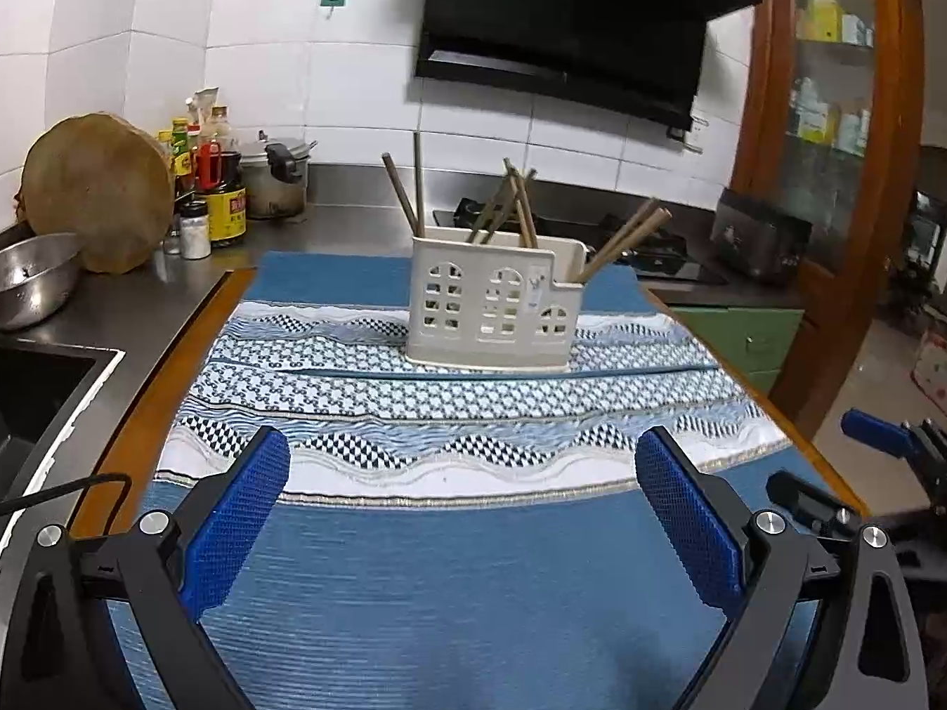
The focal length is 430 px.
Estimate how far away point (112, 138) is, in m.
0.52
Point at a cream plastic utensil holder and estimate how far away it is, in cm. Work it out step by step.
Position in the image: (498, 305)
Edge pixels: (410, 293), (580, 308)
Apparent span = √((580 − 410)² + (308 − 293)²) = 171 px
True span ≈ 18.8 cm
Distance = focal length × true span ÷ apparent span = 430 × 18.8 ÷ 171 = 47.3 cm
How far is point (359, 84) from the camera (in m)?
1.07
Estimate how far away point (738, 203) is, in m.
1.09
